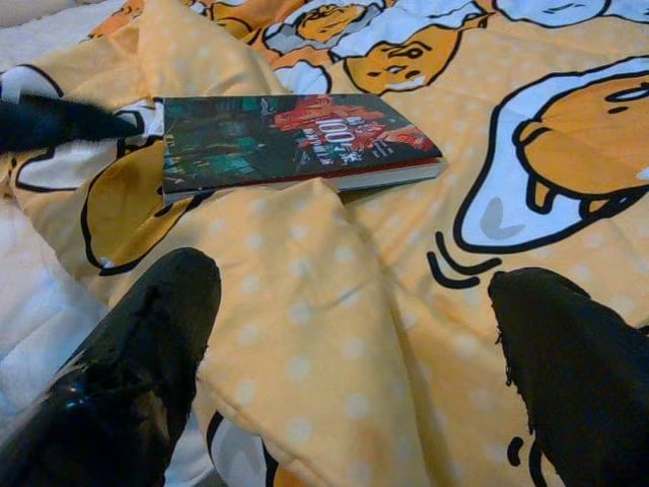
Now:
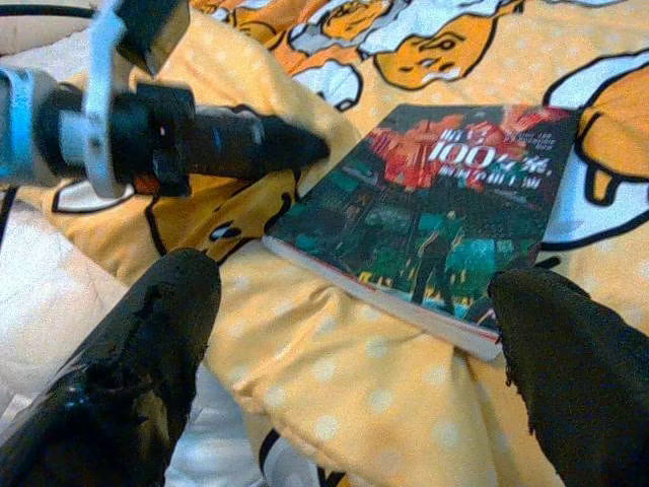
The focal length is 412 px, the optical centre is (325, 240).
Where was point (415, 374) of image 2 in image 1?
[352, 365]
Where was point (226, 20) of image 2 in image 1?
[203, 14]
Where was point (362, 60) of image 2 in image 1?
[333, 62]
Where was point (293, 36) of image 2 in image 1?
[268, 34]
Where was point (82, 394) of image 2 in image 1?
on the gripper
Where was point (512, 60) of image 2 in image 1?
[473, 71]
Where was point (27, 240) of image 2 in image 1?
out of view
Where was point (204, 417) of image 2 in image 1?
hidden
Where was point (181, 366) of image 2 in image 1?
on the gripper
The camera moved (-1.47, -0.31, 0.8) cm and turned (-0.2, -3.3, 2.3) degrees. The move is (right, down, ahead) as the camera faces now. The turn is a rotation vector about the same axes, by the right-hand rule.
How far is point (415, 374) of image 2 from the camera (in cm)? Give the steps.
Same point in image 1: (352, 365)
Lens distortion: small
Without the rotation = (352, 365) rotated by (0.2, 3.3, -2.3) degrees = (381, 362)
Disparity in x = 381 - 415 = -34 px
Pixels from centre = 381 - 325 = 56 px
Depth = (focal length * move right - pixels from centre * move ahead) / disparity = (412 * (-1.47) - 56 * 0.8) / (-34) = (-605.64 - 44.8) / (-34) = -650.44 / (-34) = 19.1 cm
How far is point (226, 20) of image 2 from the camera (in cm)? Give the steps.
Same point in image 1: (203, 14)
Lens distortion: small
Without the rotation = (203, 14) rotated by (0.2, 3.3, -2.3) degrees = (219, 20)
Disparity in x = 219 - 226 = -7 px, too small to triangulate
Depth: about 75.4 cm
